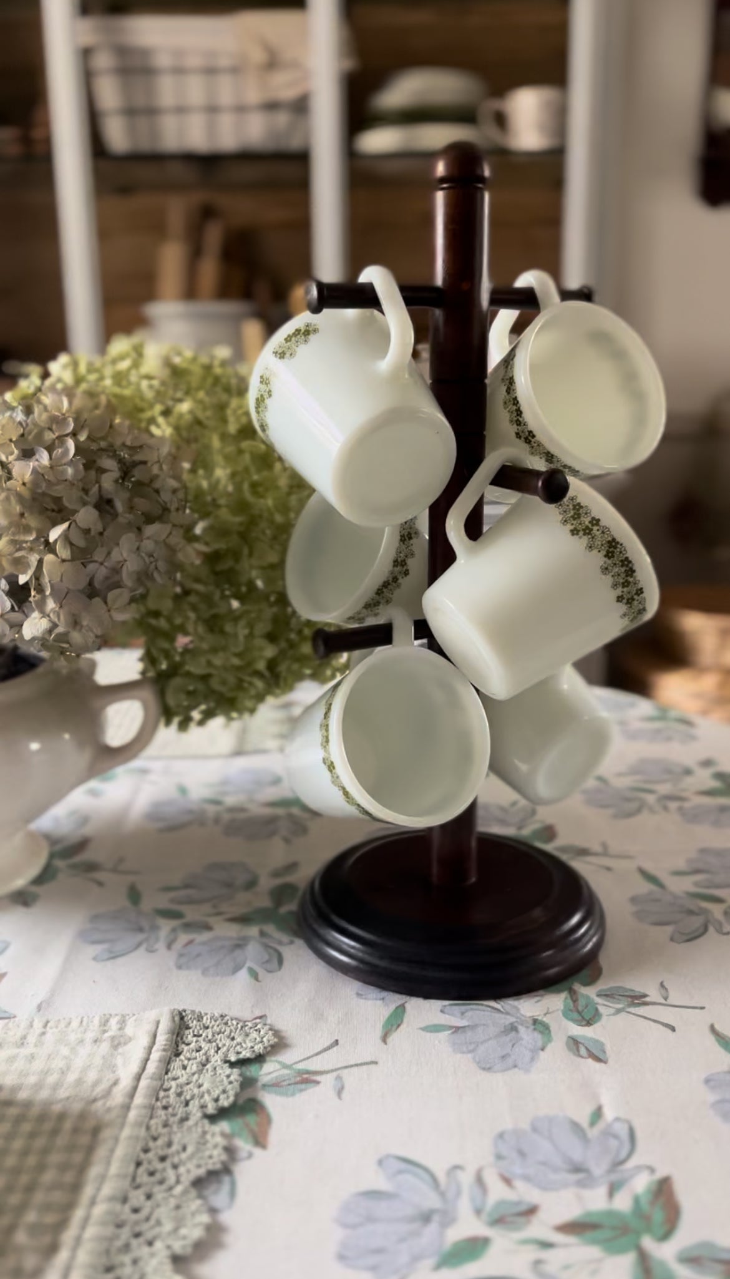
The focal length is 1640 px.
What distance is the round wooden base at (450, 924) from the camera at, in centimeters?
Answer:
74.5
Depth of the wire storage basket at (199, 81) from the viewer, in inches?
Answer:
75.7
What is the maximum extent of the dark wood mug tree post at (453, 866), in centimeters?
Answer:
38.4
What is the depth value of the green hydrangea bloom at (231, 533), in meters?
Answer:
0.830
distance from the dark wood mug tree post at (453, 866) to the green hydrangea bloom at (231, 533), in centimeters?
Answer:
20.1
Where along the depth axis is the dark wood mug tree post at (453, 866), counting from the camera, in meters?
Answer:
0.781
